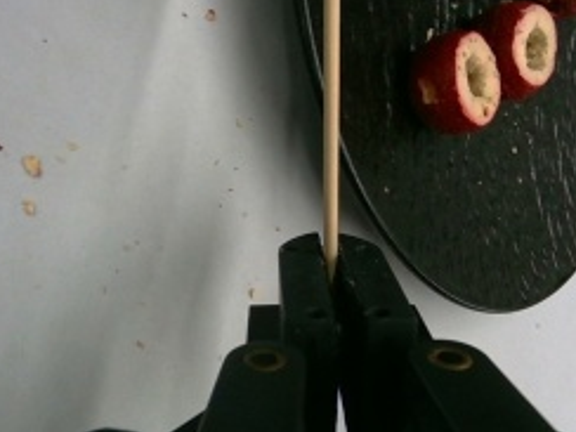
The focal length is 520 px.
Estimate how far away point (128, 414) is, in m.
0.116
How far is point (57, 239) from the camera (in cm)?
10.3
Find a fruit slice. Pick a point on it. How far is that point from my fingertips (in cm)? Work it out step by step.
Where the fingertips would meet: pixel (323, 275), depth ~ 11.2 cm
Fruit slice: pixel (454, 74), depth ~ 13.7 cm
Forward = object depth - fingertip depth = 13.7 - 11.2 = 2.5 cm
Right of the fingertips ~ 3.7 cm
Down from the fingertips ~ -5.2 cm
Distance = sqrt(forward**2 + right**2 + down**2) = sqrt(2.5**2 + 3.7**2 + (-5.2)**2) = 6.9 cm
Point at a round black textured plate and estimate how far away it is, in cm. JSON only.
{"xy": [489, 201], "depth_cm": 18.1}
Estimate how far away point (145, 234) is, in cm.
11.5
